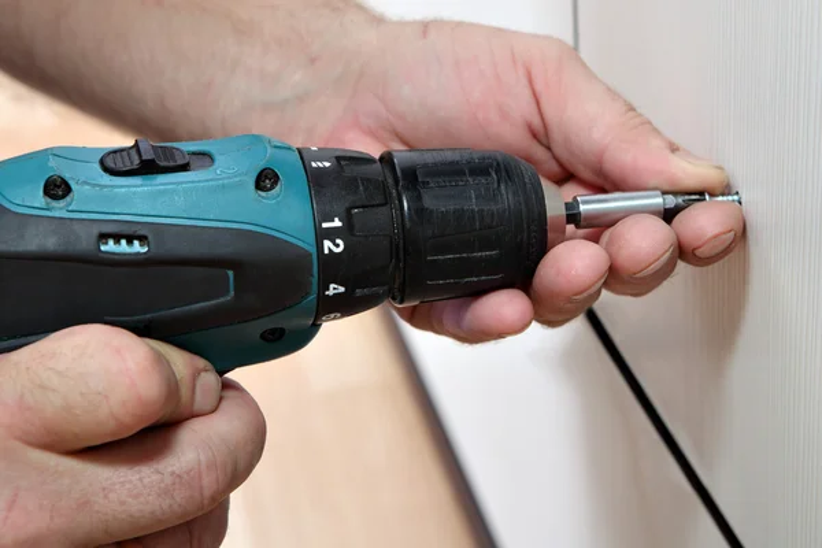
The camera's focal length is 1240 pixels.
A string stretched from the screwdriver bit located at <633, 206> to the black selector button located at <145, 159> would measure 19.5 centimeters.
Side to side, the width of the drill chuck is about 5.8 centimeters.
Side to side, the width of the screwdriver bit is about 0.9 centimeters.
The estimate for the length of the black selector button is 3.3 centimeters.
